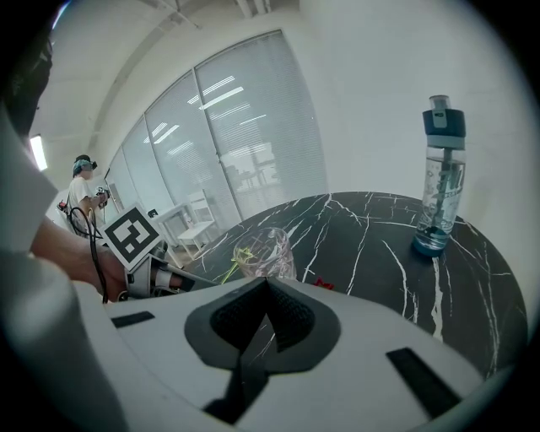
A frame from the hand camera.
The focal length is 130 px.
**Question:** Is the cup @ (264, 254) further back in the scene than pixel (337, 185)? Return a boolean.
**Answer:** False

